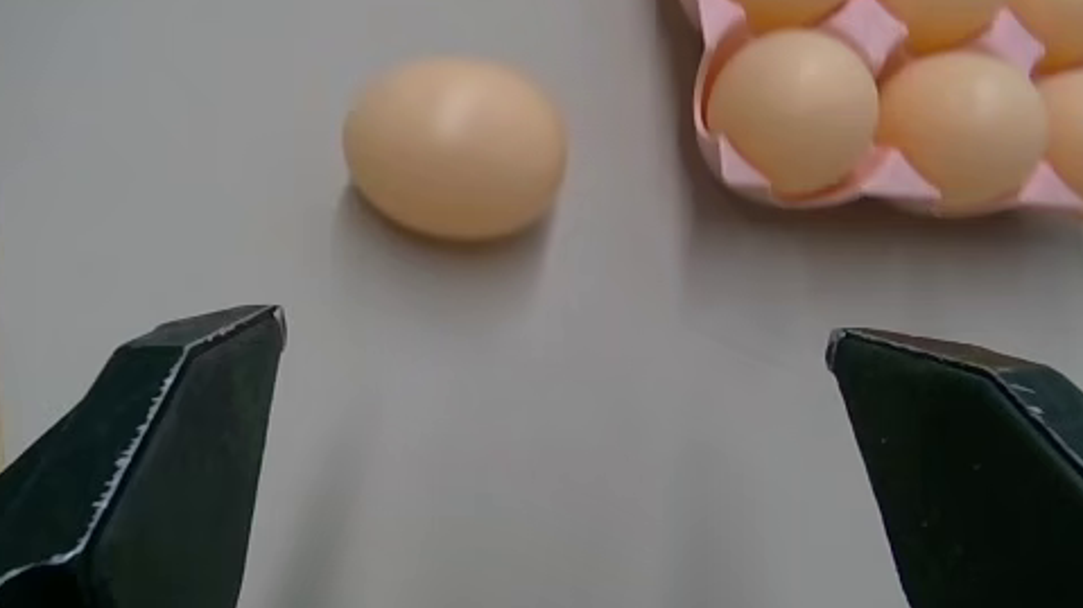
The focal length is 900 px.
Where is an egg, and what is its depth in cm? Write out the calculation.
Position in the image: (453, 143)
Opposite edges: (344, 150), (566, 150)
Span in pixels = 566 - 344 = 222 px
Real span ≈ 4.6 cm
Depth = focal length × real span / span in pixels = 900 × 4.6 / 222 = 18.6 cm
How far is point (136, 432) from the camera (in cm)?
6.5
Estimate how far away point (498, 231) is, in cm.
18.7
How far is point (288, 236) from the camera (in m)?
0.192
